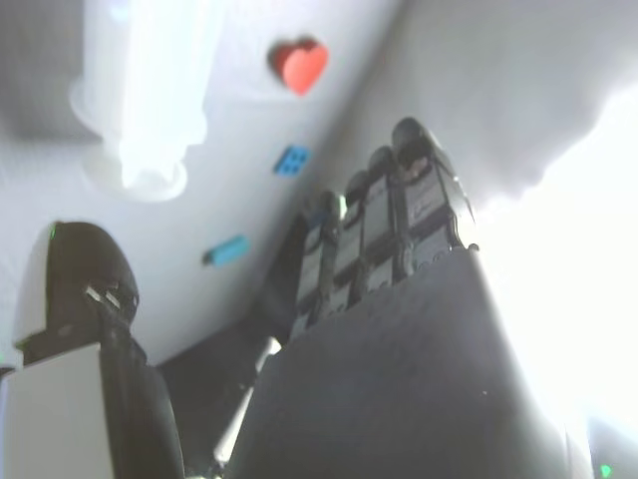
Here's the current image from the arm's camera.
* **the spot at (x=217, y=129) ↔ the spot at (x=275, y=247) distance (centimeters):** 33.0
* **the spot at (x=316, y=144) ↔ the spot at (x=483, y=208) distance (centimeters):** 25.6
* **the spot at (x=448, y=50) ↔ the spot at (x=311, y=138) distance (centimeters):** 20.1
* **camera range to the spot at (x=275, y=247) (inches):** 24.6
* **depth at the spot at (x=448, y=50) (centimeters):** 39.9
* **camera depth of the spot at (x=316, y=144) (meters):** 0.453
